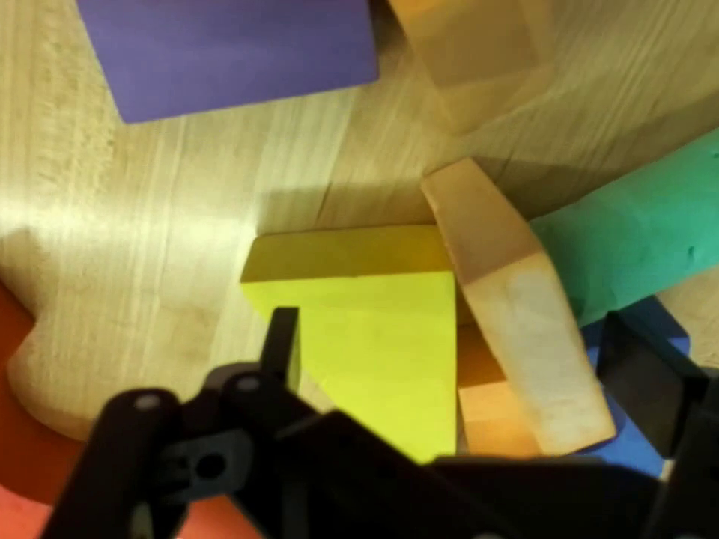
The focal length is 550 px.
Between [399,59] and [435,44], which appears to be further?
[399,59]

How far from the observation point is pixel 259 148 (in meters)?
0.204

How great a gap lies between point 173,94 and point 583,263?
0.130 meters

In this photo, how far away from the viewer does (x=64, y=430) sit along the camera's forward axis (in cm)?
27.4

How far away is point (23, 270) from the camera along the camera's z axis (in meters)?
0.228

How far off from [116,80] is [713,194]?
174mm

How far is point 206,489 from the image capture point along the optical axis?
11.1 centimetres

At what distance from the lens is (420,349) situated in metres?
0.202

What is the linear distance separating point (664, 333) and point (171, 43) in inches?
7.31

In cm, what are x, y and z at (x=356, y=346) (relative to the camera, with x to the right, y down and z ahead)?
(-0.1, 2.8, 20.1)

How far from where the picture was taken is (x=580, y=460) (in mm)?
97

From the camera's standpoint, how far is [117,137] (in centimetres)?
20.0

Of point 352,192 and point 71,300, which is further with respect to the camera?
point 71,300

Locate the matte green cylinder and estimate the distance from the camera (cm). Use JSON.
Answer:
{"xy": [687, 206], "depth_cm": 16.3}

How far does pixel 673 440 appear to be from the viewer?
0.417 feet

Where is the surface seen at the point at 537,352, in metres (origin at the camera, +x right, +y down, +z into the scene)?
(0.048, 0.022, 0.149)

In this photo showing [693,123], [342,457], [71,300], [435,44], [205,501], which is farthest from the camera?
[205,501]

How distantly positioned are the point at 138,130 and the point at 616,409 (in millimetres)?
209
